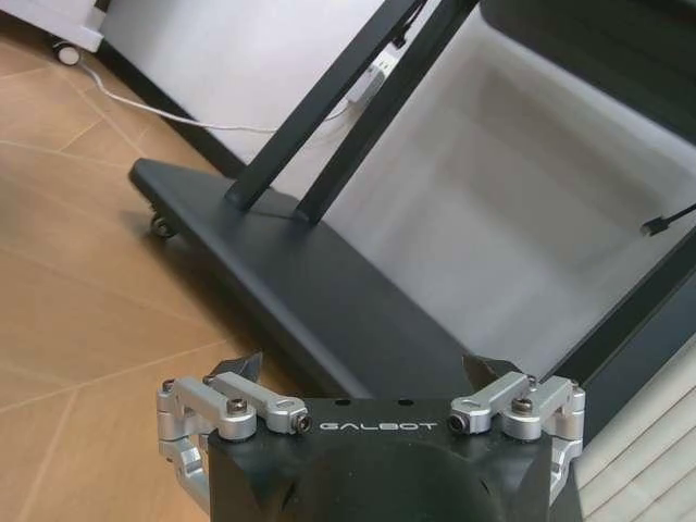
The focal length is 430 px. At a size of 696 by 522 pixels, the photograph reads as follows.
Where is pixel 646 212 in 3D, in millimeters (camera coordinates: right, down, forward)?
(513, -88, 708)

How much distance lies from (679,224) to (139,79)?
125.4 centimetres

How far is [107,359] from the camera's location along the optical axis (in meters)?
0.371

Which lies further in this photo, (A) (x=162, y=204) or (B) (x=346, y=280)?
(B) (x=346, y=280)

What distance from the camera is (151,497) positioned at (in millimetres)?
297

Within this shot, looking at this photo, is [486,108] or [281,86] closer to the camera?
[486,108]

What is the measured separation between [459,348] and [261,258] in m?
0.411

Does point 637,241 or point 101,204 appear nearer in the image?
point 101,204

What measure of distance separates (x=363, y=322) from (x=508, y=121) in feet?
1.610

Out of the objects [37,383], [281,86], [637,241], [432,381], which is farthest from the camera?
[281,86]

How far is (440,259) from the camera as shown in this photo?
0.845 metres

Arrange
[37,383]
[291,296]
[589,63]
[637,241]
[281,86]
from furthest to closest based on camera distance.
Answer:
[281,86] → [637,241] → [589,63] → [291,296] → [37,383]

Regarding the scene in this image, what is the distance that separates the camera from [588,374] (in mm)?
630

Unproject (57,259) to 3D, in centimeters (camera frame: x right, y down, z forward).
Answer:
(-29.3, -0.6, 43.5)

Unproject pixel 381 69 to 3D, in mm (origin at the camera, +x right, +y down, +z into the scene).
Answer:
(80, -397, 859)

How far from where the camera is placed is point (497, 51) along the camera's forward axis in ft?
2.587

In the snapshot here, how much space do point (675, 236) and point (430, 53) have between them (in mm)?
508

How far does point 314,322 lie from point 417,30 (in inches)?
26.43

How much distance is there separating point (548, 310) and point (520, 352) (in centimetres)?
9.5

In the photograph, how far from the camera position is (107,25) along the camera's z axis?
118.0cm

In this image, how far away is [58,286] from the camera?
40.4 cm

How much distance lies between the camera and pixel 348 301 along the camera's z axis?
0.607 metres

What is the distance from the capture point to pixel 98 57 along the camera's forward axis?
118.8 centimetres
